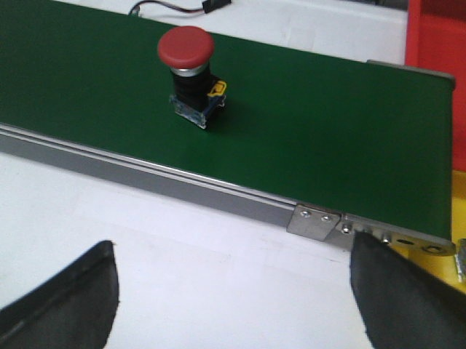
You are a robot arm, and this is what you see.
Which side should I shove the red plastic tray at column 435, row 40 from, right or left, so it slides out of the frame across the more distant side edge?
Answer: Right.
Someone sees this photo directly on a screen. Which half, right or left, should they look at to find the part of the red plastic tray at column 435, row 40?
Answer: Right.
